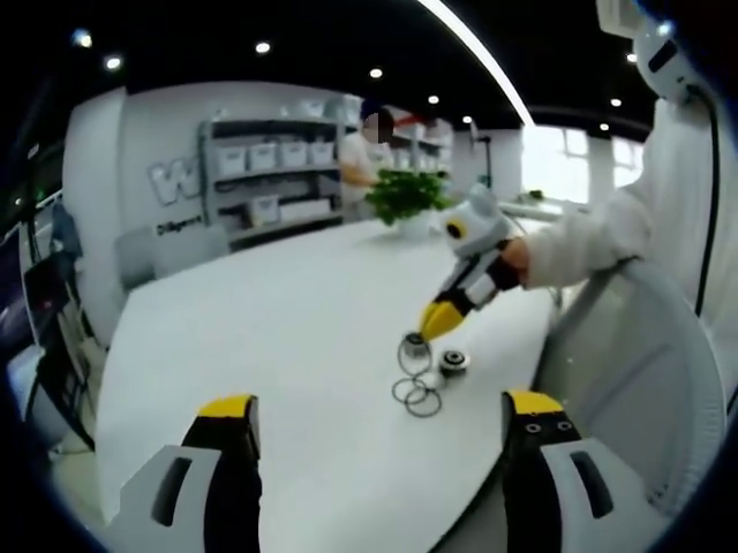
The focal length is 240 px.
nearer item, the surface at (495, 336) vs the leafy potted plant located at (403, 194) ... the surface at (495, 336)
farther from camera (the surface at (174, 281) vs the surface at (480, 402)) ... the surface at (174, 281)
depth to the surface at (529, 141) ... 373.0 cm
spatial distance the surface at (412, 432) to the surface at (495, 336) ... 22.3 cm
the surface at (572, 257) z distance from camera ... 25.5 cm
